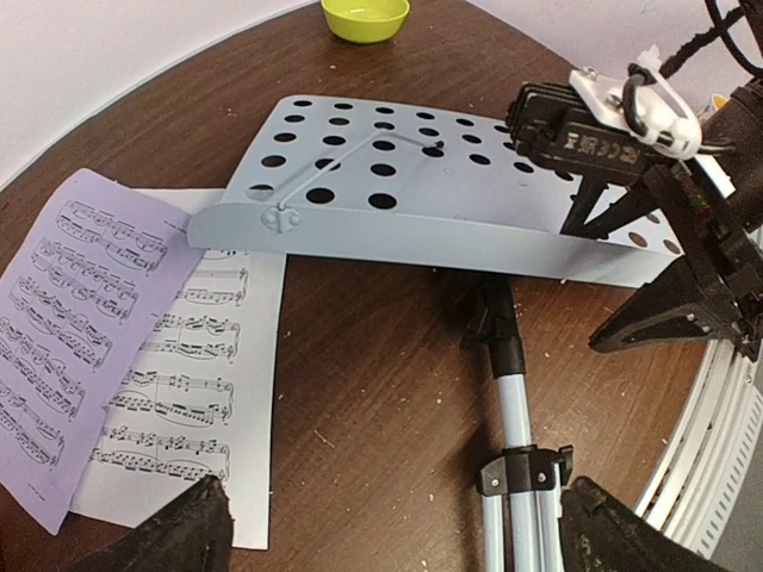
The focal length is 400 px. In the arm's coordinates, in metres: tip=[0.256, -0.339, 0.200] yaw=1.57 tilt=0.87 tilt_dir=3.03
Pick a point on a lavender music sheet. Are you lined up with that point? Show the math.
Lavender music sheet: at (104, 261)
Where the gripper would land if lowered vertically: (361, 486)
Error right in the picture: about -0.241 m
Error up in the picture: about 0.164 m
Picture right, in the arm's axes = (cos(yaw), sin(yaw)) = (cos(1.57), sin(1.57)) = (0.001, 1.000)
Picture up, in the arm's axes = (-sin(yaw), cos(yaw)) = (-1.000, 0.001)
Move = error right * picture right + error up * picture up = -0.241 * (0.001, 1.000) + 0.164 * (-1.000, 0.001) = (-0.164, -0.241) m
New position = tip + move = (0.256, -0.339) + (-0.164, -0.241) = (0.092, -0.580) m
Length of the move = sqrt((-0.164)^2 + (-0.241)^2) = 0.292 m
Lined up (within 0.02 m)? 0.292 >= 0.02, so no
